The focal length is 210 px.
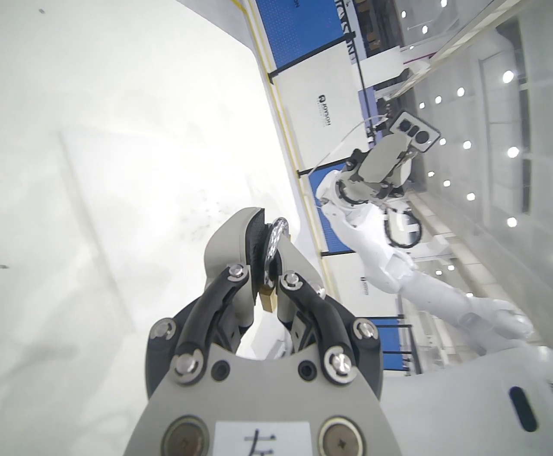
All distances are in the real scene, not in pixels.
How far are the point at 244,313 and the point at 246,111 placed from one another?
0.521 m

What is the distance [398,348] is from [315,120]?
3.991 meters

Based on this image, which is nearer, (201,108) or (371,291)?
(201,108)

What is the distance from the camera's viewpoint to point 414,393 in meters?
0.375

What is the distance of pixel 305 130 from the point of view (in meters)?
3.115

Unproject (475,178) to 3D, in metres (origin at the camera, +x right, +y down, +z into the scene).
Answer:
(4.656, -1.120, 4.375)

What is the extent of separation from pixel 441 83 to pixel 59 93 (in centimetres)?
674.3

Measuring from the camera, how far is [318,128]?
9.946 feet

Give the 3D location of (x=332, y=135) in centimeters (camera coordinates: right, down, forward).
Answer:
(93.1, -135.8, 299.5)

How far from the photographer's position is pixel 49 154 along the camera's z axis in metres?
0.155

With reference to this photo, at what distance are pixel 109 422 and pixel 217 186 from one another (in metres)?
0.314

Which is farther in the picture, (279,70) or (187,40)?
(279,70)

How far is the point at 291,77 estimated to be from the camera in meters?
2.853

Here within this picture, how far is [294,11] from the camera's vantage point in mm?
2439

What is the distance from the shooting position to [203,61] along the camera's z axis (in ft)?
1.213

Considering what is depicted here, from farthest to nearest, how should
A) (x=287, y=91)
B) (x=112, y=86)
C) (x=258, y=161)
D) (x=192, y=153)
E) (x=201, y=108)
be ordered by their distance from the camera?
(x=287, y=91) > (x=258, y=161) > (x=201, y=108) > (x=192, y=153) > (x=112, y=86)

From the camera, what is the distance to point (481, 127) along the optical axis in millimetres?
3751

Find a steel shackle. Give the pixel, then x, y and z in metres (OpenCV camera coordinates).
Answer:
(277, 240), at (0.005, 0.007, 0.120)
